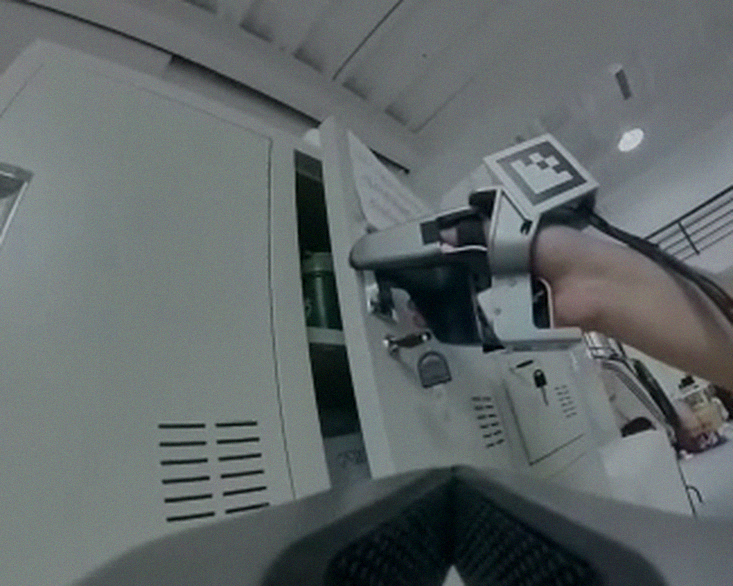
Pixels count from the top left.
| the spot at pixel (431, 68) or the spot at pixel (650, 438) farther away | the spot at pixel (431, 68) |
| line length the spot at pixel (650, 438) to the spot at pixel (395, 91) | 1.689 m |
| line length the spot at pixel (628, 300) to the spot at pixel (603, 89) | 5.265 m |
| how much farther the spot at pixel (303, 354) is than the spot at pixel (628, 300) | 0.089 m |
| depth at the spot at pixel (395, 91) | 1.448 m |
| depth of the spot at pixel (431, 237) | 0.249 m |
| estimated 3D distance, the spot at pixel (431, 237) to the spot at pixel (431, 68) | 1.475 m |
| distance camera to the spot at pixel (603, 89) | 3.518 m |
